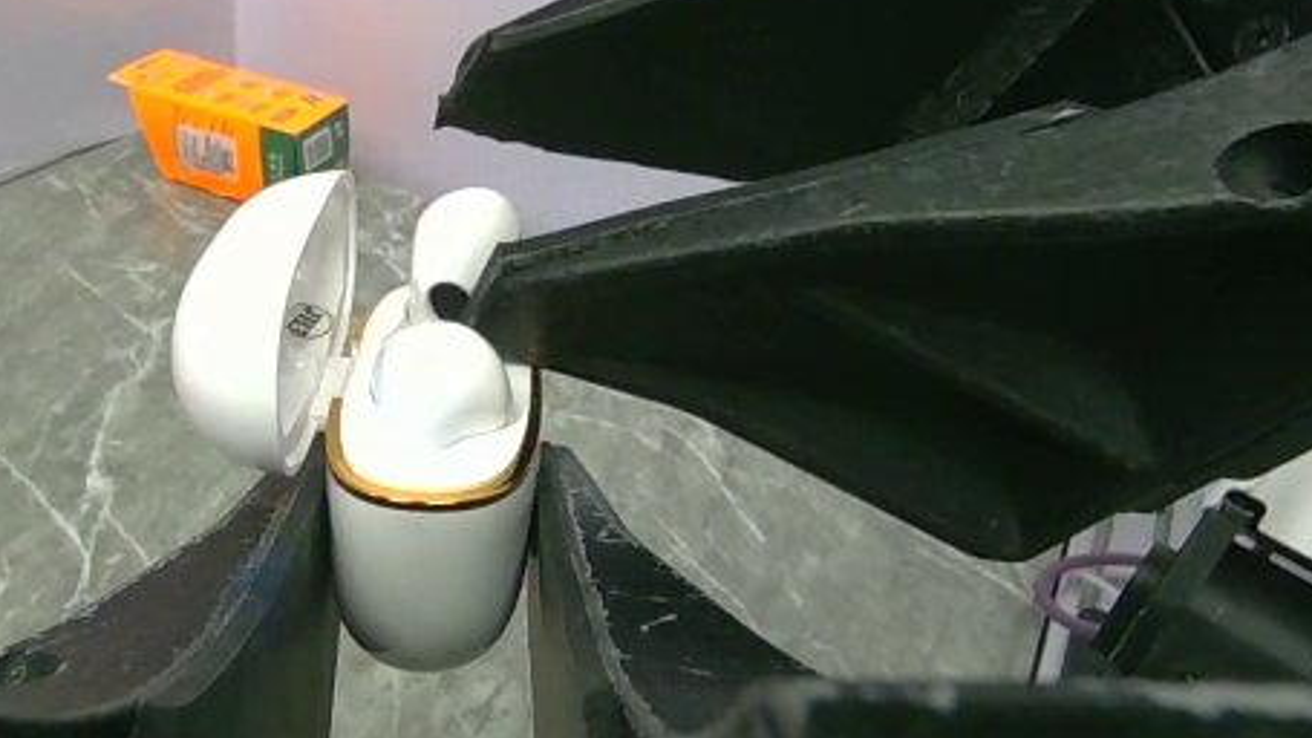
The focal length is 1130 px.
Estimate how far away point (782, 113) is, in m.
0.156
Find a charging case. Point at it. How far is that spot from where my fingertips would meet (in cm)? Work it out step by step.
Where the fingertips would meet: pixel (444, 467), depth: about 14.9 cm
Charging case: pixel (425, 419), depth: about 11.6 cm
Forward = object depth - fingertip depth = 11.6 - 14.9 = -3.3 cm
Right of the fingertips: about -0.1 cm
Down from the fingertips: about -0.9 cm
Straight-line distance = sqrt(forward^2 + right^2 + down^2) = sqrt((-3.3)^2 + (-0.1)^2 + (-0.9)^2) = 3.4 cm
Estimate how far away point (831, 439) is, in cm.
14.0
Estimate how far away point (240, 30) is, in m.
0.950
